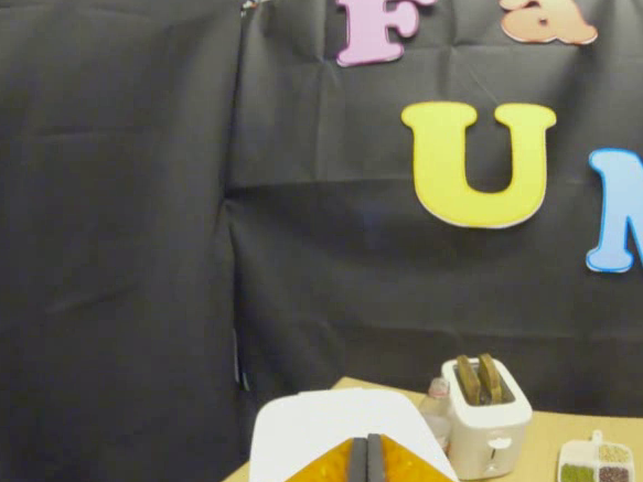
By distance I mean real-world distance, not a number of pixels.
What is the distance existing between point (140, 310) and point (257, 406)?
1.983 feet

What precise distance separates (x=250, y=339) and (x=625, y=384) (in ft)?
3.800

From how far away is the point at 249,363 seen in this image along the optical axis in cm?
112.7

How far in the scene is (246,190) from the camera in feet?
3.573

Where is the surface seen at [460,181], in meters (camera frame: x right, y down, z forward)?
(0.332, -0.173, 0.803)

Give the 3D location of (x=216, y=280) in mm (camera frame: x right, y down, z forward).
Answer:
(-323, 130, 1041)

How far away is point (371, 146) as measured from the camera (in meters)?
0.910

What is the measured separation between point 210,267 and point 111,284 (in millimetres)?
323

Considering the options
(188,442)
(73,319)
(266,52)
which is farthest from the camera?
(266,52)

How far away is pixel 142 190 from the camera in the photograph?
846mm

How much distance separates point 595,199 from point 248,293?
3.389ft

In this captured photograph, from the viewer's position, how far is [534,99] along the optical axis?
0.704 metres

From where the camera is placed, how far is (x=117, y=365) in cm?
73.6

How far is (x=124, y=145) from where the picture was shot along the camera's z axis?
2.592 feet

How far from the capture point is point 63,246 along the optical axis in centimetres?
65.5

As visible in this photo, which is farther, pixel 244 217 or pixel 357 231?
pixel 244 217

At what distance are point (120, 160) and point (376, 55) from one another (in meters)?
0.766

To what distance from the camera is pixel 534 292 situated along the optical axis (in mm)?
730

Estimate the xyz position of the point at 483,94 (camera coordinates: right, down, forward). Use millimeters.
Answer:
(395, -442, 766)

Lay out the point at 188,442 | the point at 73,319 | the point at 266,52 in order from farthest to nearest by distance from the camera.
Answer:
1. the point at 266,52
2. the point at 188,442
3. the point at 73,319

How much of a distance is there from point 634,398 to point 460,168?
863mm

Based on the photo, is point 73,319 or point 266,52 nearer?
point 73,319
